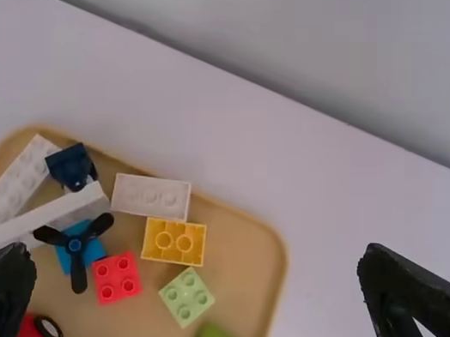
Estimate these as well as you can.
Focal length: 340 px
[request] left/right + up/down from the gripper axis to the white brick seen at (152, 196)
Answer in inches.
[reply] 1.3 to the left, 3.7 down
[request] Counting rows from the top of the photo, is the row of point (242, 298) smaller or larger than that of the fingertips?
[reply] larger
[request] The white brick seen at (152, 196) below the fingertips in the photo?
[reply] no
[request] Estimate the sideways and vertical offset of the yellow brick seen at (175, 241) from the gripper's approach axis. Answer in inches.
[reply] 0.5 to the left, 4.5 down
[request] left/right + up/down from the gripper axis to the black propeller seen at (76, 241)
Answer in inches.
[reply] 3.5 to the left, 4.3 down
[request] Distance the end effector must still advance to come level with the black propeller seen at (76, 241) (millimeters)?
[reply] 127
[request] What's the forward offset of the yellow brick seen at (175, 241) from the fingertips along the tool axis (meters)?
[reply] 0.134
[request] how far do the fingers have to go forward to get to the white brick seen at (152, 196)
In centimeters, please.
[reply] 16.4
